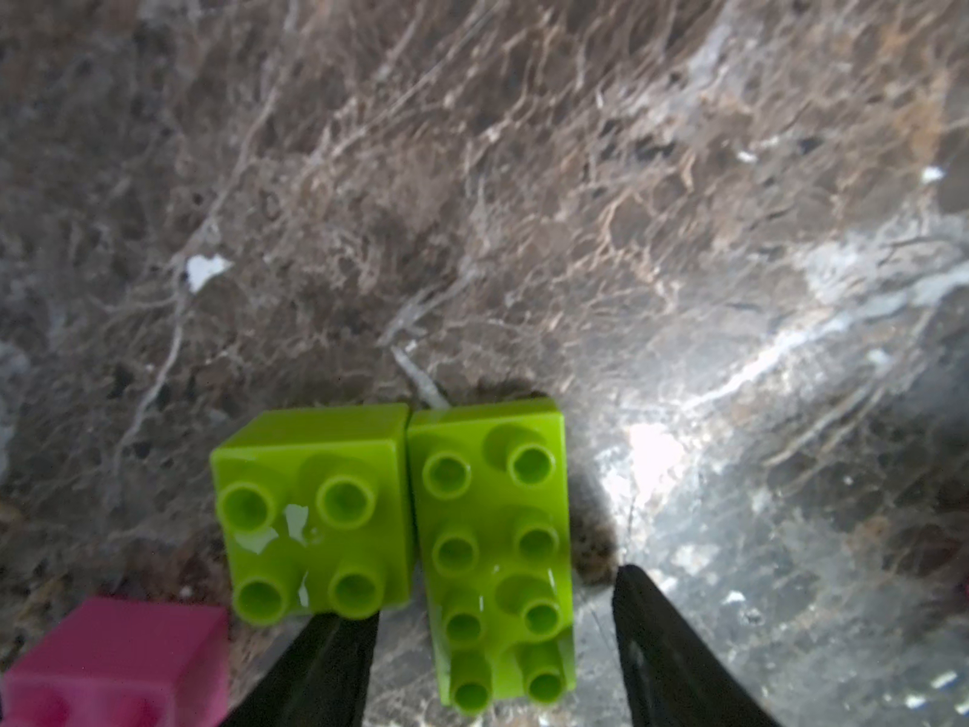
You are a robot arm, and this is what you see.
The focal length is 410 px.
> If objects were handed over in order from the top of the image to the bottom, which of the square lime brick located at <314, 523> or the pink brick located at <118, 661> would be handed over first?
The square lime brick.
> If you tore the picture into two strips with a vertical tear separating the long lime brick located at <497, 553> from the square lime brick located at <314, 523>, which strip would the square lime brick located at <314, 523> be on, the left or right strip?
Left.
> If something were placed exactly halfway between the pink brick located at <118, 661> and the square lime brick located at <314, 523>, would it appear to the left of the pink brick located at <118, 661>?
No.
> Holding the gripper still, which way must the pink brick located at <118, 661> be shifted, right or left as the camera sees it, to end up at the gripper?
Right.
